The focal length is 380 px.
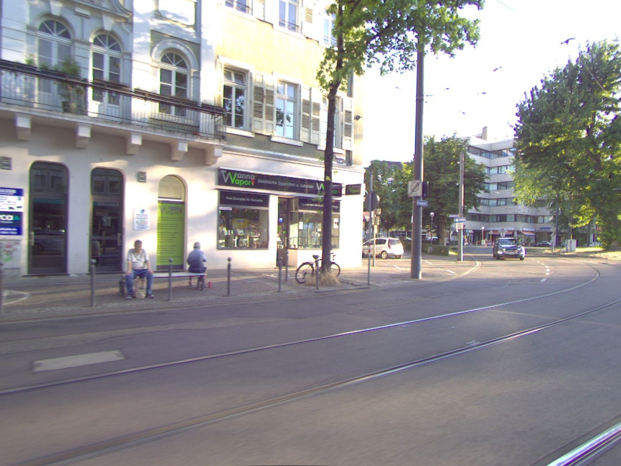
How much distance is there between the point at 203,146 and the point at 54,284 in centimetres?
649

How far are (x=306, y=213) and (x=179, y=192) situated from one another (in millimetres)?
8079

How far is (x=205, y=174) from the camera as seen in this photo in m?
13.8

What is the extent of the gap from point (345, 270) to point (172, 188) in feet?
23.9

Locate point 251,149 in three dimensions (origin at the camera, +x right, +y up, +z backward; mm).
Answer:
(-2354, 3171, -14968)

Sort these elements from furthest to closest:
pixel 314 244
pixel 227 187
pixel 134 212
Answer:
pixel 314 244, pixel 227 187, pixel 134 212

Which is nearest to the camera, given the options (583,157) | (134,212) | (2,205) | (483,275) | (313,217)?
(2,205)

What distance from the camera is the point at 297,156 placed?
16.3 metres

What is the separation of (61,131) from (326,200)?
8.27m

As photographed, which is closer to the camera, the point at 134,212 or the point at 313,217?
the point at 134,212

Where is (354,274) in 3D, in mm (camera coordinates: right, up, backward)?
(1592, -1453, -14077)

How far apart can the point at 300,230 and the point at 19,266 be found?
10.5 metres

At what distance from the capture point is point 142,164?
12.5 metres

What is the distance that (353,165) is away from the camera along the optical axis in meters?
18.1

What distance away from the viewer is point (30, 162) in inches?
430

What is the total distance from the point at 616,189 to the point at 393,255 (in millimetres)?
25362

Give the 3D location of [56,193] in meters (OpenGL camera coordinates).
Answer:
(-7.78, 1.14, -11.31)

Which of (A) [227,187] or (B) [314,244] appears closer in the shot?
(A) [227,187]

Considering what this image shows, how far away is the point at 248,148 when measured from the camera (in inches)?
587

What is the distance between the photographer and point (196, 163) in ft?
44.7

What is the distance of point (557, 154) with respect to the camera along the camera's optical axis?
147 feet

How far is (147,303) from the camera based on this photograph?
26.4 ft

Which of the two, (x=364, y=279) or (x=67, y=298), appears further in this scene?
(x=364, y=279)
